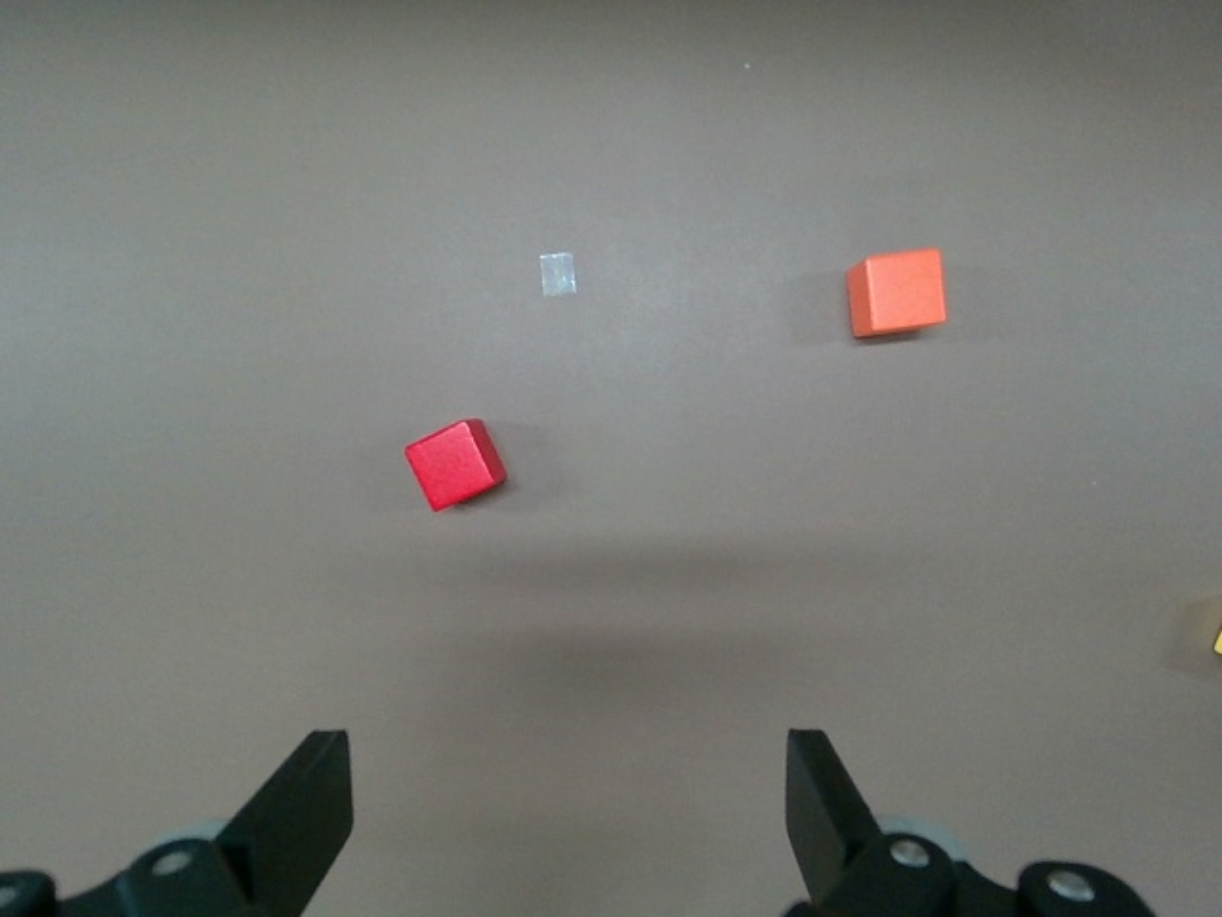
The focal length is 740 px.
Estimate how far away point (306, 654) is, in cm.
56.9
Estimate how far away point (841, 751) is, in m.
0.559
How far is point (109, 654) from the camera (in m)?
0.576
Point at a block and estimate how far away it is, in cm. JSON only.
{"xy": [455, 463], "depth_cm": 50.5}
